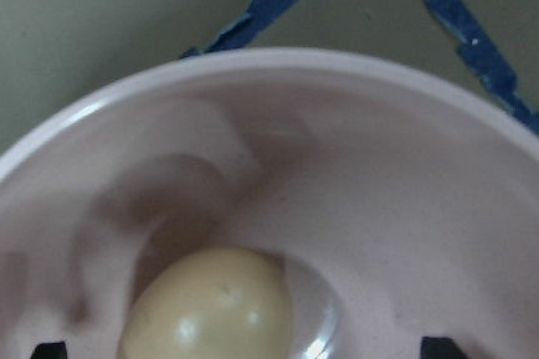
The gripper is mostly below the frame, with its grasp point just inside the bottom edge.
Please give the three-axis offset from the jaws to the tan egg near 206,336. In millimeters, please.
Left: 9 mm, up: 12 mm, back: 13 mm
